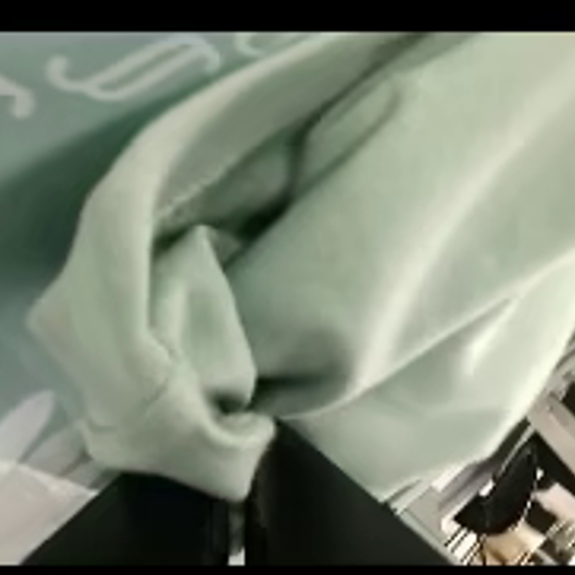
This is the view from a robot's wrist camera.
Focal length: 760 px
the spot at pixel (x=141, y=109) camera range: 12.4 cm.
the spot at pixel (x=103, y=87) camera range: 11.6 cm.
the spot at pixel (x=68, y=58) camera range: 10.8 cm.
